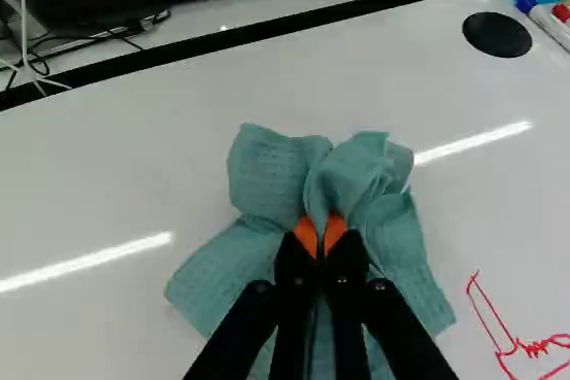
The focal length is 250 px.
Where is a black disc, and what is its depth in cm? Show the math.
Location: (497, 34)
Edge pixels: (462, 23), (531, 46)
Size in the image = √((531 - 462)² + (46 - 23)²) = 73 px
Physical size ≈ 9.1 cm
Depth = focal length × physical size / size in the image = 250 × 9.1 / 73 = 31.2 cm
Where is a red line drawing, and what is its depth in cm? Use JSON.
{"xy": [515, 343], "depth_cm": 18.2}
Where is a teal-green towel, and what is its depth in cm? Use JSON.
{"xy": [266, 173], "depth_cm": 17.0}
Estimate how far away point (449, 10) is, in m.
0.341
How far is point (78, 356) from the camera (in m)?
0.174
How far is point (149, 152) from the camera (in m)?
0.246
